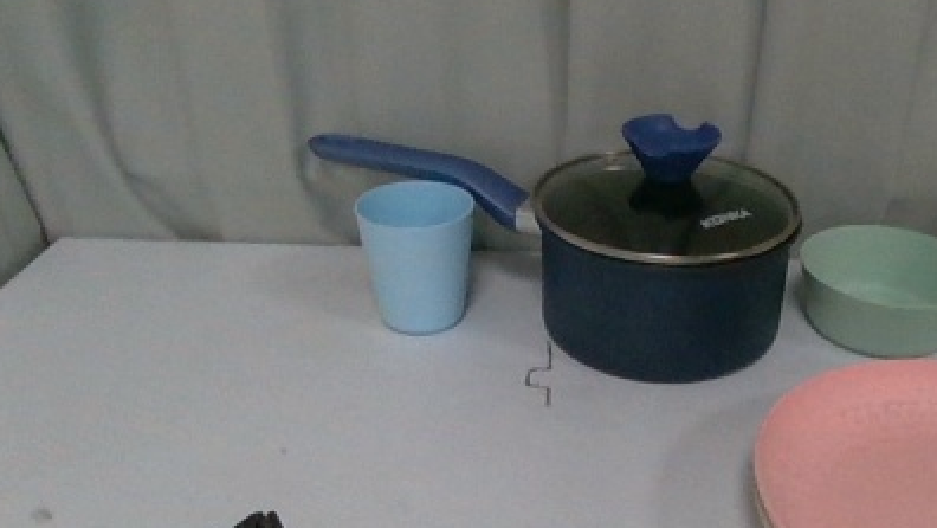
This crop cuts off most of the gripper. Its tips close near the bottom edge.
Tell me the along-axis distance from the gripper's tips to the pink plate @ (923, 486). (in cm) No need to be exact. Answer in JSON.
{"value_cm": 30}
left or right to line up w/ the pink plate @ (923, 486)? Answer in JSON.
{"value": "right"}
